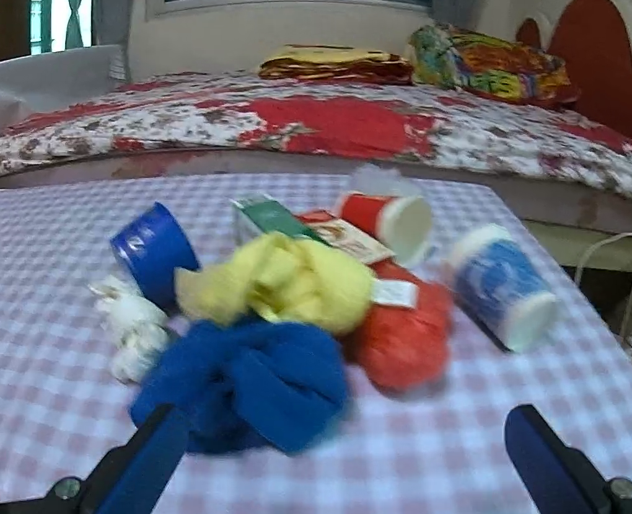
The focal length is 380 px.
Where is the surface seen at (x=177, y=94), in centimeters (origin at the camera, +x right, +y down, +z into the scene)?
(-36.4, -43.0, 88.4)

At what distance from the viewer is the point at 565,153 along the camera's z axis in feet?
1.88

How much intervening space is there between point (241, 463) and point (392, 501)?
0.09 m

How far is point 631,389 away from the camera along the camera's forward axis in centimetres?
20.7

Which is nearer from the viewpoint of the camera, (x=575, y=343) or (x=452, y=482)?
(x=452, y=482)

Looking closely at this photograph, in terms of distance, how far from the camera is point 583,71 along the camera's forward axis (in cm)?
106.2

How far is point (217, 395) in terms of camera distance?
0.18 metres

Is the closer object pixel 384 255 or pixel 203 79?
pixel 384 255

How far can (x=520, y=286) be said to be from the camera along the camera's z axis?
23.9 cm

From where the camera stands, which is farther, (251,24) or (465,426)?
(251,24)

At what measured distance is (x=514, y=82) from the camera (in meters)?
1.17

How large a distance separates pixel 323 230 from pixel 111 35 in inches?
85.85

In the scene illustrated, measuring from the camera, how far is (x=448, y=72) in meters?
1.28

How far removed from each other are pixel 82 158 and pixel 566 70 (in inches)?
64.00

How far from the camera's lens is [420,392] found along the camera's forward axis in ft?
0.74

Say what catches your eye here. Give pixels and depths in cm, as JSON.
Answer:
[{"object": "blue cloth wad", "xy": [242, 384], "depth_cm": 18.3}, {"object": "bed", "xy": [329, 124], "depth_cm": 59.9}, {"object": "pink checked tablecloth", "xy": [416, 496], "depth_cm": 16.4}, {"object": "green carton", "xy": [270, 220], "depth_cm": 32.1}, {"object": "blue-white paper cup", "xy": [502, 285], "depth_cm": 24.7}, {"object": "yellow wad", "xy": [285, 285], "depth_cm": 22.2}]

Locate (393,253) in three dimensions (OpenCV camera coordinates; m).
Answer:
(0.063, -0.003, 0.308)

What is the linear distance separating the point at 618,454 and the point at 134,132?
747 mm
